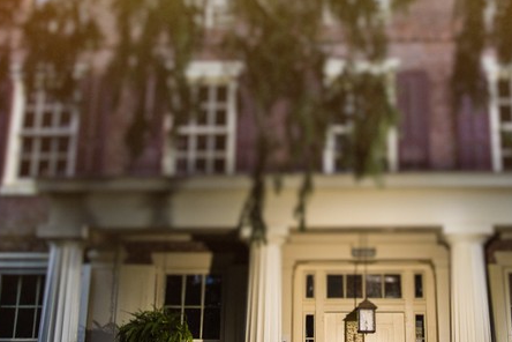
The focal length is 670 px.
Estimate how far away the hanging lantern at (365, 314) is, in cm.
459.4
